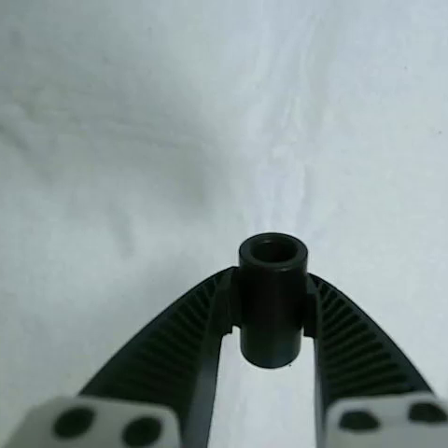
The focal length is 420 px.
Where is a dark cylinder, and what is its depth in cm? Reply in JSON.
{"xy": [272, 271], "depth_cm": 11.7}
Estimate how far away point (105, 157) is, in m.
0.165
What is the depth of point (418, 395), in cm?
8.2
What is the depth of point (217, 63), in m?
0.159
